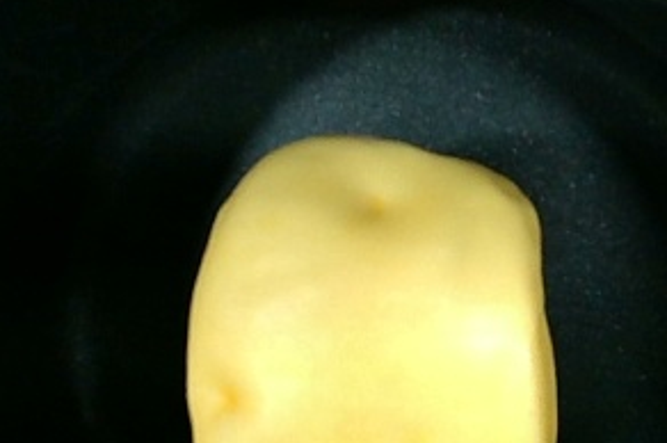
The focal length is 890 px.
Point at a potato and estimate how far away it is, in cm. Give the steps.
Position in the image: (373, 407)
Edge pixels: (193, 425), (556, 425)
Span in pixels = 556 − 193 = 363 px
Actual span ≈ 5.0 cm
Distance from the camera = focal length × actual span / span in pixels = 890 × 5.0 / 363 = 12.3 cm
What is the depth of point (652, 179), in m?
0.18
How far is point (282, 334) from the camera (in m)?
0.12
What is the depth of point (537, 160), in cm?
18.7
